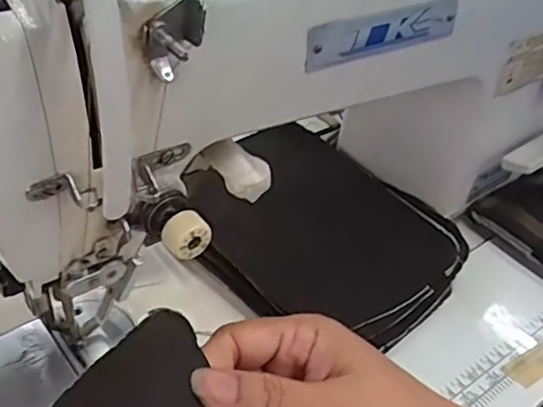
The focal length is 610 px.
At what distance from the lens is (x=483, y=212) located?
1.582 feet

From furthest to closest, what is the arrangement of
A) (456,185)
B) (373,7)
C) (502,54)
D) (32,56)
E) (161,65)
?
(456,185), (502,54), (373,7), (161,65), (32,56)

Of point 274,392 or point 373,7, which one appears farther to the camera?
point 373,7

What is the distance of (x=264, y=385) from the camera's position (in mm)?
245

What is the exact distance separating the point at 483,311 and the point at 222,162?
0.252 metres

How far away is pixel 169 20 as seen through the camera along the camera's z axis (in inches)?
9.02

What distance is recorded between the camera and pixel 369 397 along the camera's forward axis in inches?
9.78

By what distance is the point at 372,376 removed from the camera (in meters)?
0.256

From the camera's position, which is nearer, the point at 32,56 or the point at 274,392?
the point at 32,56

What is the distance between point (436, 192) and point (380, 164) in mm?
49

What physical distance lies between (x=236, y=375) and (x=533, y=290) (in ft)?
0.927

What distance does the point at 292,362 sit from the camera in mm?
267

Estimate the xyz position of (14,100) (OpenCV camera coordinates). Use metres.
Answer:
(-0.091, -0.036, 0.213)

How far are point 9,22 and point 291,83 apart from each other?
0.128 m

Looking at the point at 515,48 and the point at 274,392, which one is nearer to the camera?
the point at 274,392

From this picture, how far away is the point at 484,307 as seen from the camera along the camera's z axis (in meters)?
0.441

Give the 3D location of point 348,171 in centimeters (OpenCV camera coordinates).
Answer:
(6.2, -2.6, 48.8)

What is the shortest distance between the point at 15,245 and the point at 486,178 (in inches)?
14.06

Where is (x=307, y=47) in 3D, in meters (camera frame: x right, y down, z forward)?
(0.017, -0.072, 0.281)

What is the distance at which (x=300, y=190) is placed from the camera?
0.463 meters

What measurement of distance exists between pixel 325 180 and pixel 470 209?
121mm

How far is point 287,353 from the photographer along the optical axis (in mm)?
268

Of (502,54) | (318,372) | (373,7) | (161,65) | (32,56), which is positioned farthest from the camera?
(502,54)
